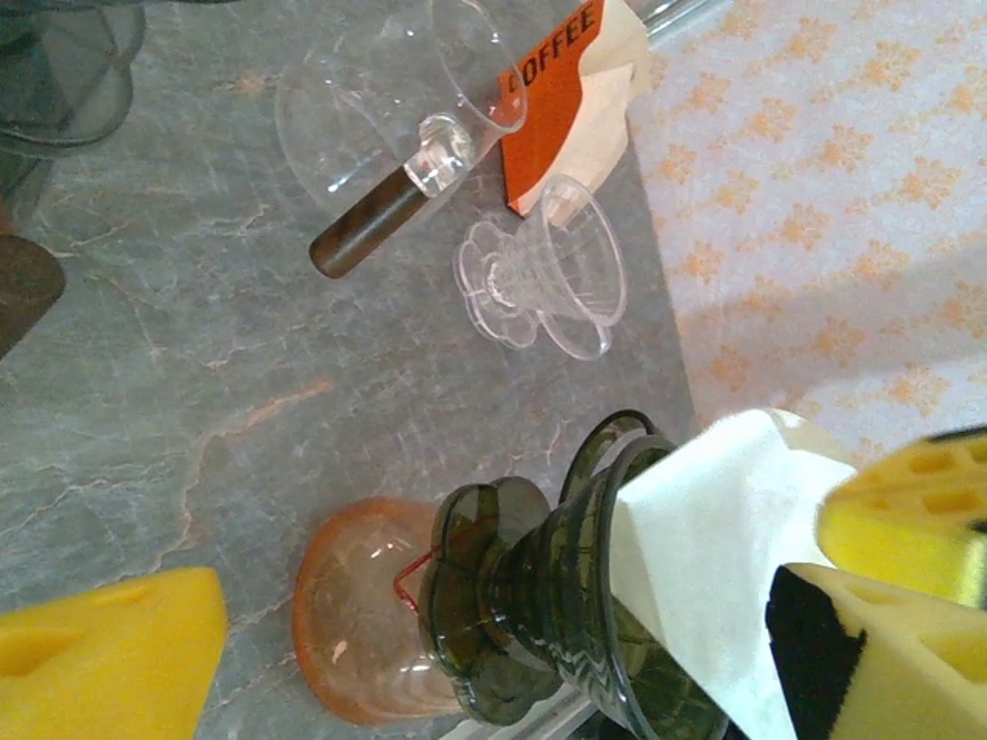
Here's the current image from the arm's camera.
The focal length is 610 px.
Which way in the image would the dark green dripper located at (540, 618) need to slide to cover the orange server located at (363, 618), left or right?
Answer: Left.
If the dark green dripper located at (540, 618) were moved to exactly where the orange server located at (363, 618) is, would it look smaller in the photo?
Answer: Yes.
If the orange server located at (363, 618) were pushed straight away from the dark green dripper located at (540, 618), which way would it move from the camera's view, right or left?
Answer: Left.
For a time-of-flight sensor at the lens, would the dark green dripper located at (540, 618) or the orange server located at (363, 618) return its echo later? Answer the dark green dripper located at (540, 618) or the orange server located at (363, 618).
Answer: The orange server.
